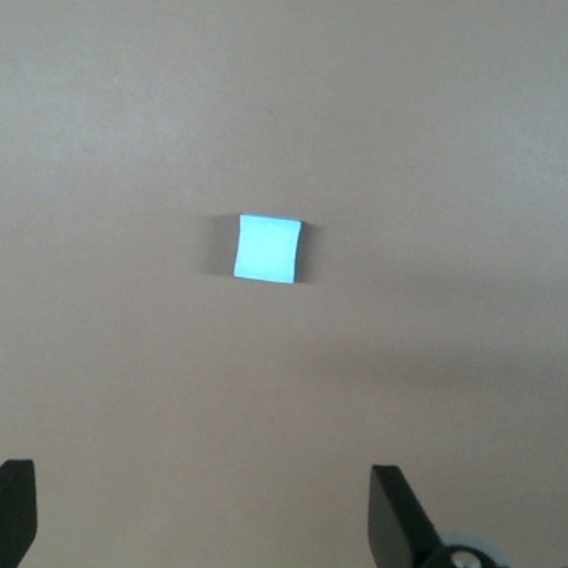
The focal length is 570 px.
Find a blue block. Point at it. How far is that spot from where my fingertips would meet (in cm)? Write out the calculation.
Where the fingertips would meet: pixel (203, 497), depth ≈ 16.4 cm
Blue block: pixel (268, 243), depth ≈ 59.9 cm
Forward = object depth - fingertip depth = 59.9 - 16.4 = 43.5 cm
Right of the fingertips ≈ 4.2 cm
Down from the fingertips ≈ -10.4 cm
Straight-line distance = sqrt(forward^2 + right^2 + down^2) = sqrt(43.5^2 + 4.2^2 + (-10.4)^2) = 44.9 cm
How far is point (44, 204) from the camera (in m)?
0.623
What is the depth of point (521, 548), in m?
0.657
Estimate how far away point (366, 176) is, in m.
0.603
